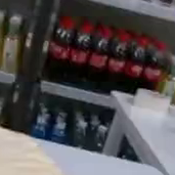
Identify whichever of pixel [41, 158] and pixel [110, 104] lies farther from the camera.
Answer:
Pixel [110, 104]
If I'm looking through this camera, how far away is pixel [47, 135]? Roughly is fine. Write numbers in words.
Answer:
Four feet
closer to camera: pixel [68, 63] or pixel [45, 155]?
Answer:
Pixel [45, 155]
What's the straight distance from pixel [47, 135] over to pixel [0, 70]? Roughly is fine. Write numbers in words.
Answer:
One foot
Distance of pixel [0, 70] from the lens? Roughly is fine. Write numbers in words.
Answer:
Four feet
